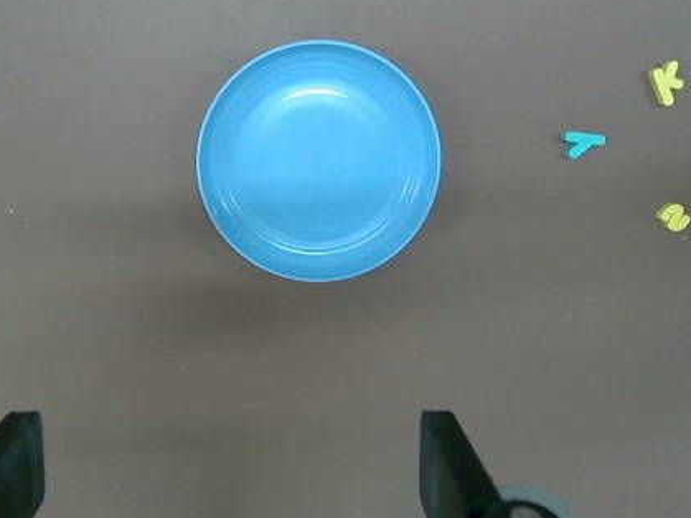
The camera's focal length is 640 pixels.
Quick check: the blue plate at pixel <319, 159> wider than 40 centimetres? Reply YES or NO.
Answer: NO
